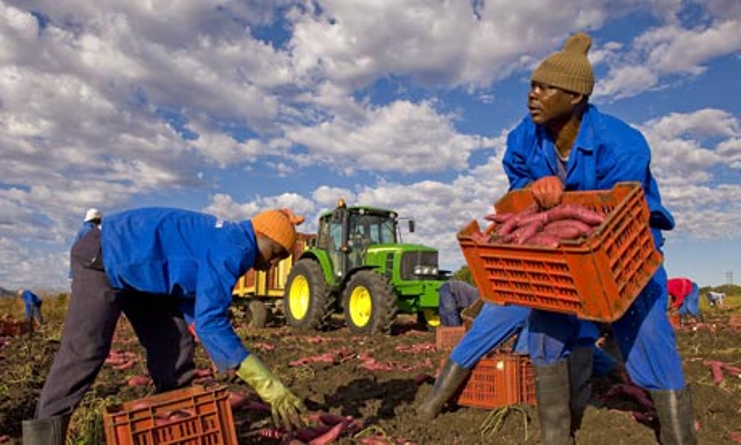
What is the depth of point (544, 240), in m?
2.574
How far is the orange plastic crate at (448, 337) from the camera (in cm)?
637.1
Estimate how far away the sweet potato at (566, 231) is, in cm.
256.4
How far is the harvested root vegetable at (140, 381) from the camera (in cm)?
507.8
